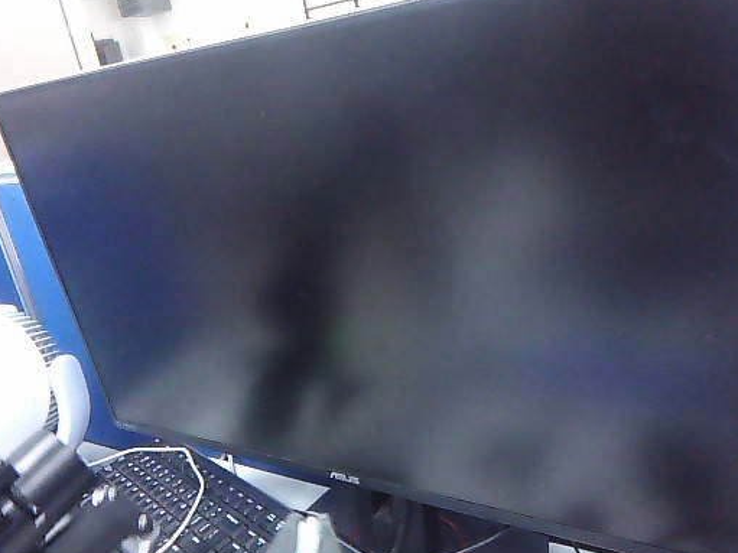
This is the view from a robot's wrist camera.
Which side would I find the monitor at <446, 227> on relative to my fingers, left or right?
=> right
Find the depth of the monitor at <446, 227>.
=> 356 millimetres
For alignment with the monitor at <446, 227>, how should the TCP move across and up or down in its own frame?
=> right: 47 millimetres, down: 86 millimetres
